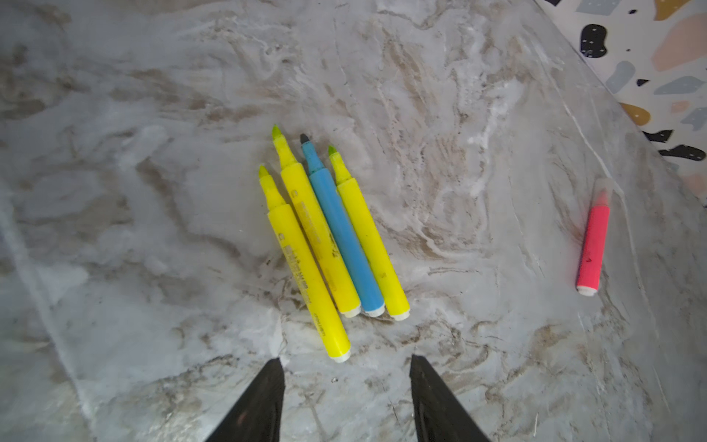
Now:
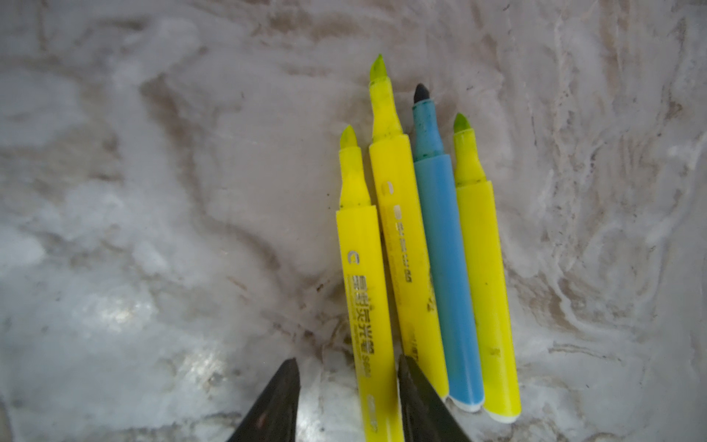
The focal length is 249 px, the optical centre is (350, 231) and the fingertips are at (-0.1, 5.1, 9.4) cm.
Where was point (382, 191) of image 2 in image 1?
[292, 196]
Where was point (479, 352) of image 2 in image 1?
[374, 277]
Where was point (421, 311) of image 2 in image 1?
[330, 258]
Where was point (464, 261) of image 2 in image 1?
[350, 225]
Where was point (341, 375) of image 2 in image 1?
[294, 315]
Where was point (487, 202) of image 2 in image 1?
[356, 189]
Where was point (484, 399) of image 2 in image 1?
[384, 305]
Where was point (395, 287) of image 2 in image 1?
[314, 249]
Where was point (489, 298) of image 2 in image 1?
[371, 243]
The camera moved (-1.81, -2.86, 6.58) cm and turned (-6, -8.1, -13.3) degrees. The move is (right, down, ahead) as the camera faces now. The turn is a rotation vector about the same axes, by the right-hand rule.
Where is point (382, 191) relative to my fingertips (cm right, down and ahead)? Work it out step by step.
Match in image 1: (292, 196)
Lens distortion: small
With the camera's turn undone = (292, 196) rotated by (6, 8.1, 13.3) degrees = (340, 162)
Disparity in x = 340 - 382 = -42 px
Pixels from centre = 340 - 350 = -10 px
Depth = (focal length * move right - pixels from centre * move ahead) / disparity = (249 * (-1.81) - (-10) * 6.58) / (-42) = (-450.69 - (-65.8)) / (-42) = -384.89 / (-42) = 9.2 cm
Right of the camera = (x - centre x) * depth / focal length = (382 - 350) * 9.2 / 249 = 1.2 cm
Down from the camera = (y - centre y) * depth / focal length = (191 - 231) * 9.2 / 249 = -1.5 cm
From the fingertips = (right, down, depth) - fingertips = (1.2, -1.5, 9.2) - (-0.1, 5.1, 9.4) = (1.3, -6.6, -0.2) cm
If I closed now, would that point be between the fingertips? no
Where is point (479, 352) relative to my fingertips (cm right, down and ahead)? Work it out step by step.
Match in image 1: (374, 277)
Lens distortion: small
With the camera's turn undone = (374, 277) rotated by (6, 8.1, 13.3) degrees = (401, 260)
Disparity in y = 260 - 352 = -92 px
Pixels from centre = 260 - 231 = 29 px
Depth = (focal length * move down - pixels from centre * move ahead) / disparity = (249 * (-2.86) - 29 * 6.58) / (-92) = (-712.14 - 190.82) / (-92) = -902.96 / (-92) = 9.8 cm
Right of the camera: about 5.1 cm
Down from the camera: about 4.4 cm
From the fingertips = (right, down, depth) - fingertips = (5.1, 4.4, 9.8) - (-0.1, 5.1, 9.4) = (5.2, -0.7, 0.4) cm
If I closed now, would that point be between the fingertips? no
